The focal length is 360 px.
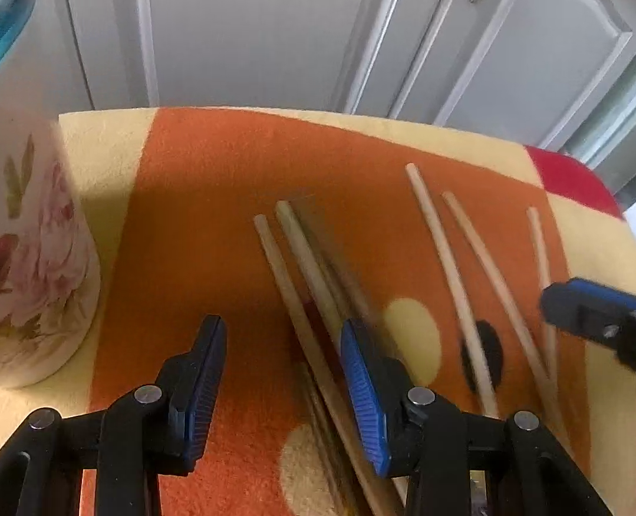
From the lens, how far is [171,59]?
14.68 inches

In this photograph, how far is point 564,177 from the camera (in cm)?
24.2

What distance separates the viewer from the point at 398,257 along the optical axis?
170mm

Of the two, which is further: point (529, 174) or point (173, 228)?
point (529, 174)

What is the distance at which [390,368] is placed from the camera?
3.67 inches

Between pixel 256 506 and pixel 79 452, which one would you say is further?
pixel 256 506

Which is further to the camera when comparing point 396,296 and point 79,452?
point 396,296

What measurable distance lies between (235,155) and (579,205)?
0.26 m

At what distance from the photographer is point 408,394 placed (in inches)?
3.20

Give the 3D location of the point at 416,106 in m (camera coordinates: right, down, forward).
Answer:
(0.157, -0.231, 0.515)

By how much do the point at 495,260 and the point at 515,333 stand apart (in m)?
0.04

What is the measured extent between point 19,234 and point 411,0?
453 millimetres

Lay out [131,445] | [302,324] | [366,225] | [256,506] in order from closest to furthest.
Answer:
[131,445]
[256,506]
[302,324]
[366,225]

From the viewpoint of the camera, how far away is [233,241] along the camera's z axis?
15.4 cm

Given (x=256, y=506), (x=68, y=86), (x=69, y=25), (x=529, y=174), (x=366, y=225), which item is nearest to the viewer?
(x=256, y=506)

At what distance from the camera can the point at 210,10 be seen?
12.79 inches

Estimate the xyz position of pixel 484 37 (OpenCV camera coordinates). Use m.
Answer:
(0.240, -0.298, 0.398)

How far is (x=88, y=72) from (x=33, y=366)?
0.43 meters

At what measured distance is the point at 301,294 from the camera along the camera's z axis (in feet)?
0.49

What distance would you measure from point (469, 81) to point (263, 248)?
1.593 feet

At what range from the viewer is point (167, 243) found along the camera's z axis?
147 millimetres

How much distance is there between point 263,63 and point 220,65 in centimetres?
5.5

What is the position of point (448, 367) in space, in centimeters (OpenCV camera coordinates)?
(5.9, 4.9, 15.1)
